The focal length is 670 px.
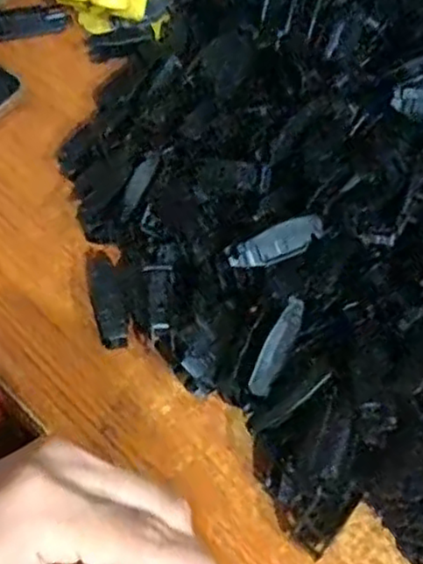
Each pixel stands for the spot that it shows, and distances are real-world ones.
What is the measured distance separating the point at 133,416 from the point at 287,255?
0.11m

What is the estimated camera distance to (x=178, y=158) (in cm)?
37.4

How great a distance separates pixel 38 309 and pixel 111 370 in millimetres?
59

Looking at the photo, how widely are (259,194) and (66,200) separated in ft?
0.42

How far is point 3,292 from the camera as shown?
380 millimetres

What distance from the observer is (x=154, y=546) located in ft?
0.70

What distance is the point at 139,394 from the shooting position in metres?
0.35

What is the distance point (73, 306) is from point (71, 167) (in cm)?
9.6

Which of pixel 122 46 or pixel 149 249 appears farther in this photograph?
pixel 122 46

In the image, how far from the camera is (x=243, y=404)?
0.34m

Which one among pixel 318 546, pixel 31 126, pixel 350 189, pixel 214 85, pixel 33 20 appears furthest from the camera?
pixel 33 20

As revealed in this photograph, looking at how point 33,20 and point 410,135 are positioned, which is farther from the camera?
point 33,20

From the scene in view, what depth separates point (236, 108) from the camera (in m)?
0.38

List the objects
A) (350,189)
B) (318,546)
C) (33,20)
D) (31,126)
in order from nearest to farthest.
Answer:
(318,546)
(350,189)
(31,126)
(33,20)

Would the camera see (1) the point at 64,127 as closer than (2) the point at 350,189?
No

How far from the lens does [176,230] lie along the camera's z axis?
0.36 meters

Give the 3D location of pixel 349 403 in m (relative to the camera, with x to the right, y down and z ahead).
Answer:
(0.061, 0.054, 0.316)

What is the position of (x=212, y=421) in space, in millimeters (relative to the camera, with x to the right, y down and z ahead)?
(0, 70, 350)

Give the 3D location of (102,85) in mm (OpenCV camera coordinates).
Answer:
(-76, -139, 460)

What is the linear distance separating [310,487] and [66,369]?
5.37 inches

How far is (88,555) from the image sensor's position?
0.21 metres

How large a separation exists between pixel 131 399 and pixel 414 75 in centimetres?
24.0

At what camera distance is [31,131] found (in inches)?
17.19
